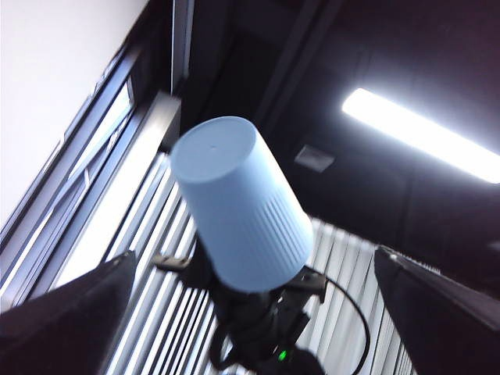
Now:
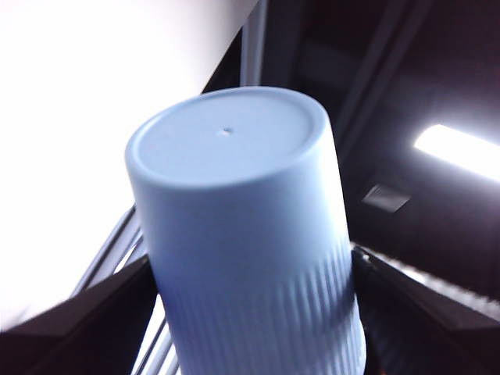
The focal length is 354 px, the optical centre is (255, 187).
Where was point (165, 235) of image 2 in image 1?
moved
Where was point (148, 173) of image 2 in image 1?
moved
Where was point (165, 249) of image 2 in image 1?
moved
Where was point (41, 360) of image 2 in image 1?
on the gripper
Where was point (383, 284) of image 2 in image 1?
on the gripper
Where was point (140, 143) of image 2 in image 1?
moved
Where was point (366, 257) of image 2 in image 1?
on the gripper
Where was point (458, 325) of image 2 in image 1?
on the gripper
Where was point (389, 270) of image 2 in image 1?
on the gripper
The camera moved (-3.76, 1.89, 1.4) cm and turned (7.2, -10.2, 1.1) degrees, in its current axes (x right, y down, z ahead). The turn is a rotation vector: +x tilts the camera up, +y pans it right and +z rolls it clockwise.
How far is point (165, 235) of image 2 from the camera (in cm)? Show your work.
Match in image 1: it moved, so can't triangulate
Depth by eye ~ 9.2 cm
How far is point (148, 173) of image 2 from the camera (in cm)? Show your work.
Match in image 1: it moved, so can't triangulate
Depth by eye ~ 8.8 cm
